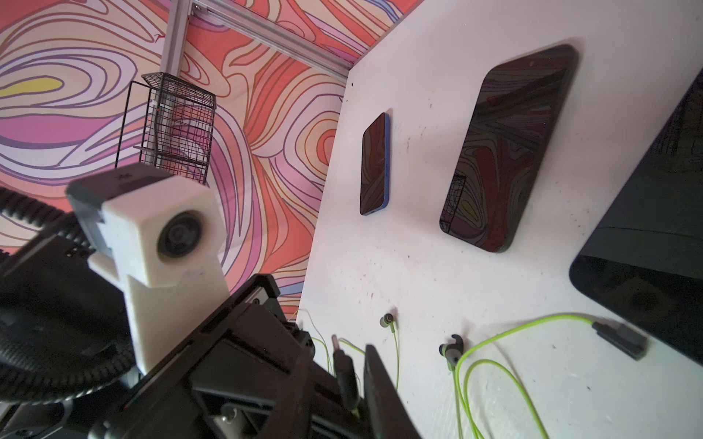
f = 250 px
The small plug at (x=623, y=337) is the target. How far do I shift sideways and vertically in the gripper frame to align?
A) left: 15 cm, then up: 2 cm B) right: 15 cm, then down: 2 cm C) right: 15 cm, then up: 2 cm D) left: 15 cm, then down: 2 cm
B
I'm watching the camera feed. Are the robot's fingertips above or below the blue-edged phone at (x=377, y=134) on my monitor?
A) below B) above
A
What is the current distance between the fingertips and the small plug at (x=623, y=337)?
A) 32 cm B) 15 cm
B
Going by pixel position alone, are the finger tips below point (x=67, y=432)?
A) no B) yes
A
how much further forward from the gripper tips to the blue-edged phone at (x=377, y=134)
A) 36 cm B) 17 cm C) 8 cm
A
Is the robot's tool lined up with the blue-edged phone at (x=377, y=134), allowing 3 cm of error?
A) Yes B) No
B
